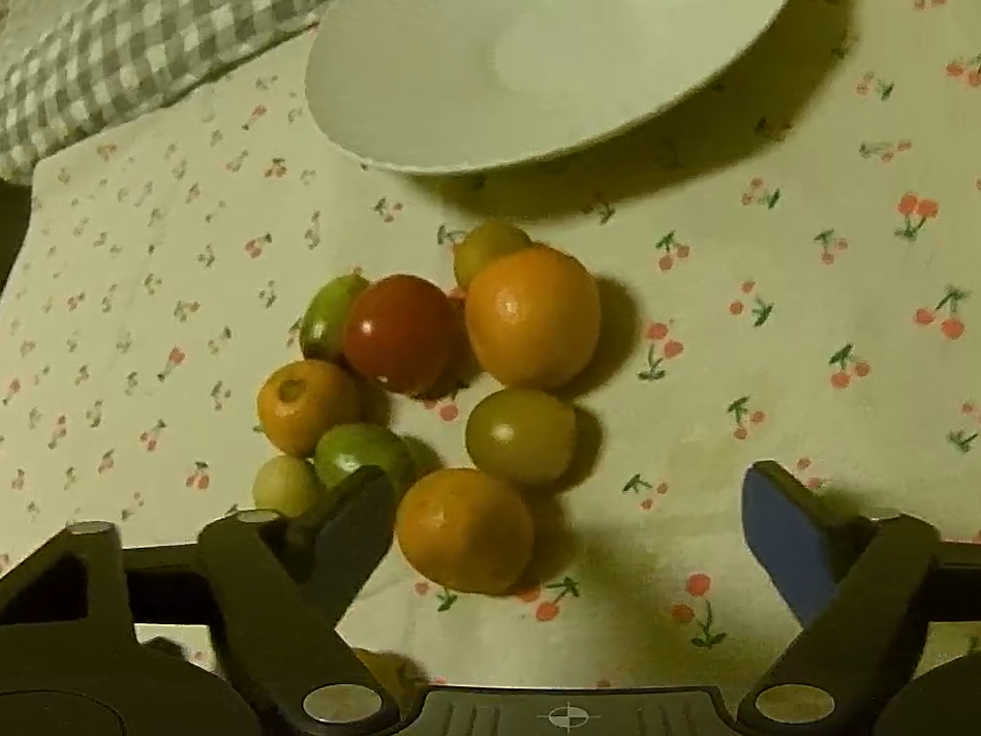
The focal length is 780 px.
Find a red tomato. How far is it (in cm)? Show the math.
Pixel: (400, 322)
Edges: (383, 387), (419, 278)
Size in the image = sqrt((419 - 383)^2 + (387 - 278)^2) = 115 px
Physical size: about 3.6 cm
Depth = focal length * physical size / size in the image = 780 * 3.6 / 115 = 24.4 cm
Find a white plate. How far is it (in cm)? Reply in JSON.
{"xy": [566, 0], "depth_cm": 33.5}
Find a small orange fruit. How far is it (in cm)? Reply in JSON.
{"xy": [463, 523], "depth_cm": 18.9}
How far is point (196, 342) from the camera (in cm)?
31.7
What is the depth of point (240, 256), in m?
0.338
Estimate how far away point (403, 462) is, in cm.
22.1
